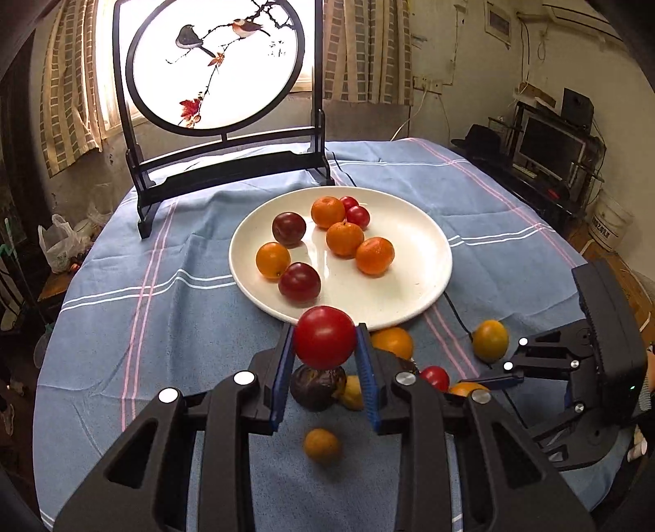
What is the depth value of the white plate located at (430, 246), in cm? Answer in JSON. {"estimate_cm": 29.1}
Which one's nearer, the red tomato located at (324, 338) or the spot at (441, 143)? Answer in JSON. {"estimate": "red tomato located at (324, 338)"}
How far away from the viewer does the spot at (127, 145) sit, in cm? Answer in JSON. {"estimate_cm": 29.2}
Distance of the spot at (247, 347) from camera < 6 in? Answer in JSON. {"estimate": false}
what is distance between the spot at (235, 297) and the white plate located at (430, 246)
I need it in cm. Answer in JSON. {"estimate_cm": 23.6}
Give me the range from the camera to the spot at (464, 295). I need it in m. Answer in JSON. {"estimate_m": 0.255}
